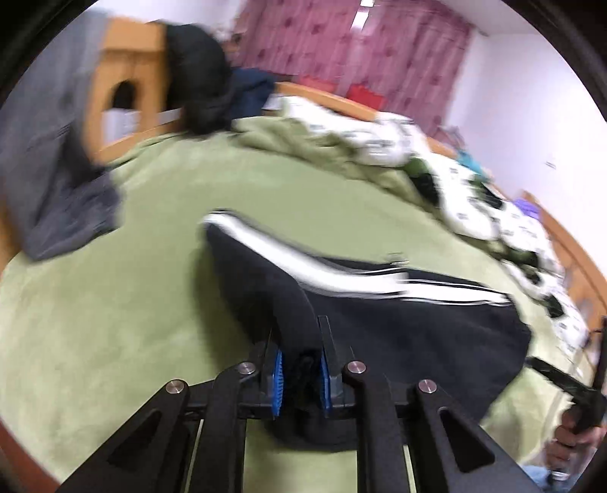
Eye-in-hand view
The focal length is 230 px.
### Camera distance of point (292, 180)?
About 0.573 metres.

### Point (326, 206) is how far from the camera?
About 0.512 metres.

### How far off is point (242, 124) from whoever took this picture?
About 0.697 metres.

### Tell me if point (272, 373) is beyond 0.053 metres from the camera. Return a boolean.
True

### Point (292, 180) and point (224, 130): distance?
About 0.489 metres.

### Tell me the distance between the camera and point (309, 341).
About 0.095 metres.

### Looking at this photo, what's the depth of point (180, 128)?
About 0.677 metres.

